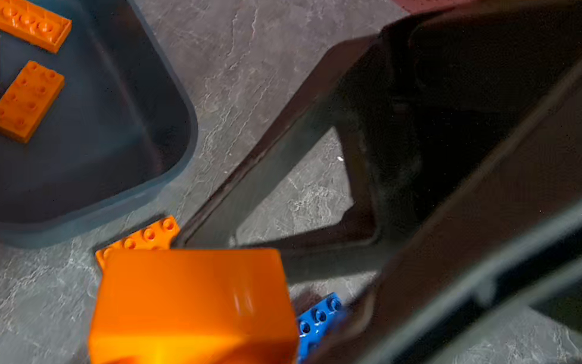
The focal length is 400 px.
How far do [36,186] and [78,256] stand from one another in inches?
2.30

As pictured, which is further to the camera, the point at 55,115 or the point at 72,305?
the point at 55,115

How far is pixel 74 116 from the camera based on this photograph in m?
0.297

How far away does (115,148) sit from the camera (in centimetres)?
30.3

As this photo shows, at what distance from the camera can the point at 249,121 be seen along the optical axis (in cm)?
38.3

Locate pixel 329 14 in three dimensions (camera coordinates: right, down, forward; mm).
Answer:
(41, -190, 510)

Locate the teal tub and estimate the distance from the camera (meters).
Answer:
[25,203], 0.252 meters

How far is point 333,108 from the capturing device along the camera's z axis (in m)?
0.112

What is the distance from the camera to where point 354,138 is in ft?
0.400

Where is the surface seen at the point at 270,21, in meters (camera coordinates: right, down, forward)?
(-0.026, -0.169, 0.459)

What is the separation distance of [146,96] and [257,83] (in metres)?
0.130

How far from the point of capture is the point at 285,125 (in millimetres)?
108

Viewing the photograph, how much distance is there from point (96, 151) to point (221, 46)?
17.6 centimetres

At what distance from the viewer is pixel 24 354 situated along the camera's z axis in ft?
0.724

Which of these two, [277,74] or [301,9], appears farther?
[301,9]

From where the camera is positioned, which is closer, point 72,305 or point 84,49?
point 72,305

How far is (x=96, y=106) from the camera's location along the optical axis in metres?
0.310

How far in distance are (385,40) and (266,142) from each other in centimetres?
4.1
